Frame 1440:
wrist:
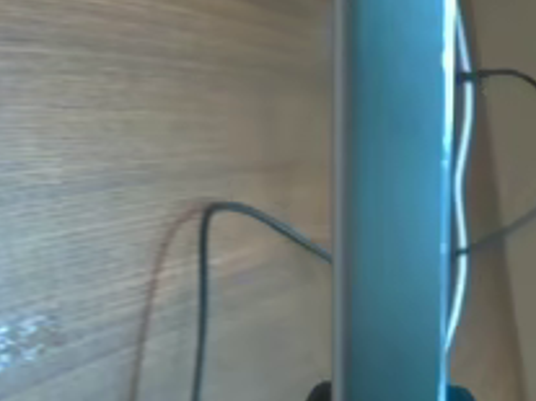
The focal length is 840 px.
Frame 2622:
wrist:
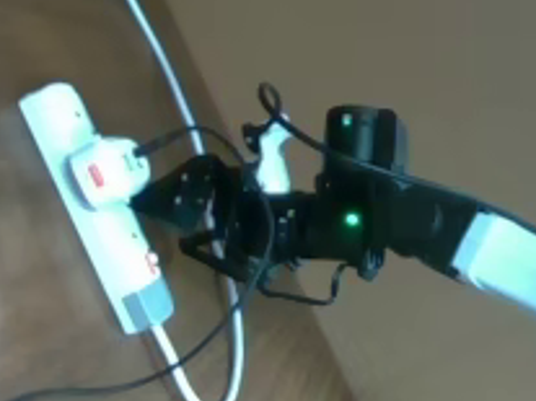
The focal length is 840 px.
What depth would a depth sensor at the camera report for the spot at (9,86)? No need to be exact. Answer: 26 inches
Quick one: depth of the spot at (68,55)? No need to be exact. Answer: 31 inches
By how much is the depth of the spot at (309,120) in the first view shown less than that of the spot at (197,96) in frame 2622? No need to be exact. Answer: 19 inches
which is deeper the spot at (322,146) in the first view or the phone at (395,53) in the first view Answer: the spot at (322,146) in the first view
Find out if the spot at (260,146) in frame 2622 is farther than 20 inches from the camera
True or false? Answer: true
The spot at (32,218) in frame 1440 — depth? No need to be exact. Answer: 13 inches
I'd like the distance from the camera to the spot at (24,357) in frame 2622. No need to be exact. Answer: 22 inches
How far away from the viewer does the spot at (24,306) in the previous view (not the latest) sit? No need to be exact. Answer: 13 inches
